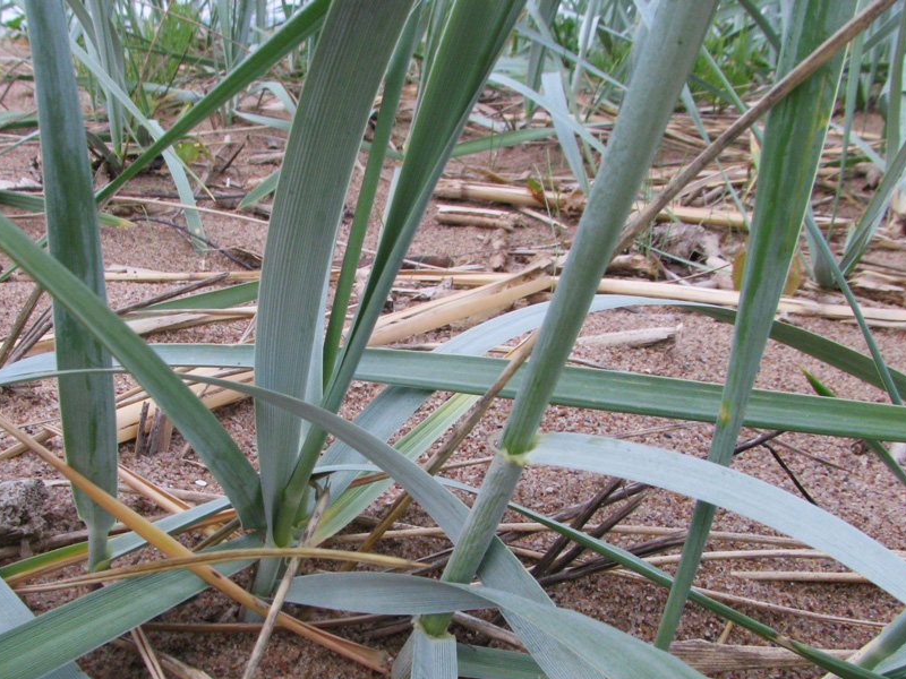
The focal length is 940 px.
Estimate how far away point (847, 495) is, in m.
0.562
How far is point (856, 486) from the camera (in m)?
0.571
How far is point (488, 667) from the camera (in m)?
0.396
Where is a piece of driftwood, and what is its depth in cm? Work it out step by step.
Position in the image: (737, 655)
Opposite edges: (669, 651), (848, 655)
Span in the image = sqrt((848 - 669)^2 + (655 - 651)^2) = 179 px
True span ≈ 7.8 cm
Distance = focal length * true span / span in the image = 940 * 7.8 / 179 = 41.0 cm
